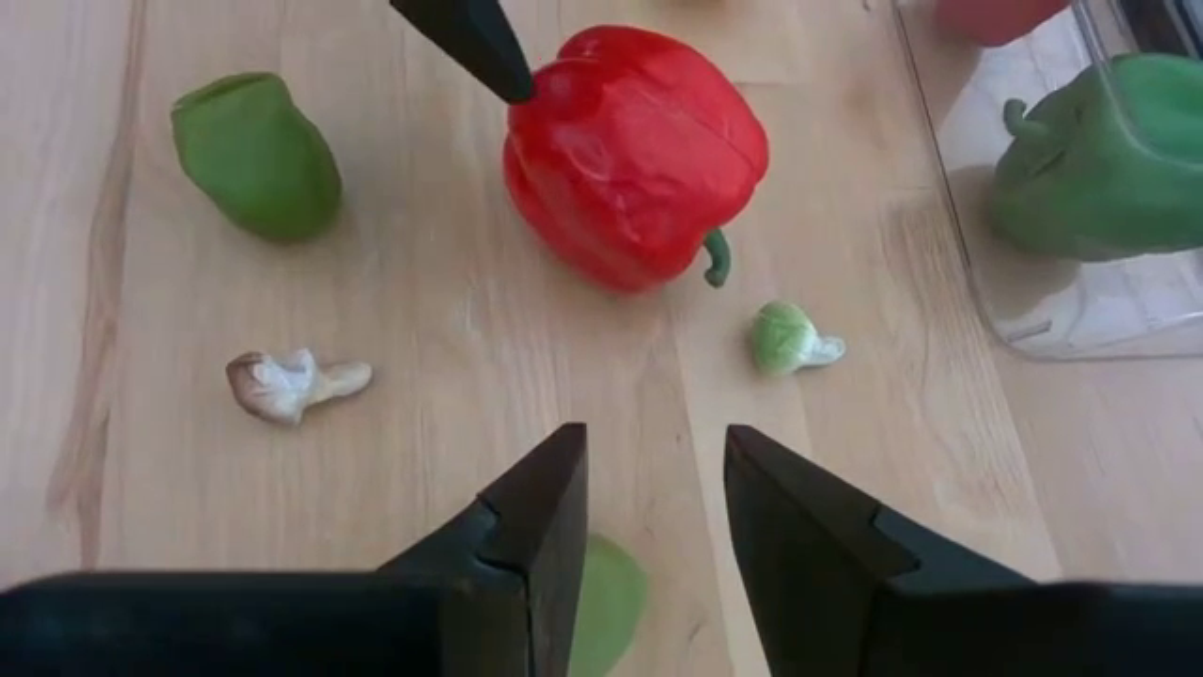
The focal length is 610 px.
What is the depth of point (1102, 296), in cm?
28.4
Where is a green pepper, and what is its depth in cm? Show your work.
Location: (256, 158)
Edge pixels: (209, 196), (311, 122)
Span in the image = √((311 − 209)² + (196 − 122)²) = 126 px
Physical span ≈ 3.9 cm
Distance = focal length × physical span / span in the image = 610 × 3.9 / 126 = 18.9 cm
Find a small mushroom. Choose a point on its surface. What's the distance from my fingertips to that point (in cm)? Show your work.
Where the fingertips would meet: pixel (666, 446), depth ≈ 10.9 cm
Small mushroom: pixel (277, 386), depth ≈ 18.0 cm
Ahead = object depth − fingertip depth = 18.0 − 10.9 = 7.1 cm
Right of the fingertips ≈ -10.9 cm
Down from the fingertips ≈ -0.5 cm
Distance = √(ahead² + right² + down²) = √(7.1² + (-10.9)² + (-0.5)²) = 13.0 cm
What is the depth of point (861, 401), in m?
0.243
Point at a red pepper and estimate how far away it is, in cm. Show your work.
Location: (636, 141)
Edge pixels: (510, 114), (744, 202)
Span in the image = √((744 − 510)² + (202 − 114)²) = 250 px
Physical span ≈ 7.7 cm
Distance = focal length × physical span / span in the image = 610 × 7.7 / 250 = 18.8 cm
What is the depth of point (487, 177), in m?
0.239
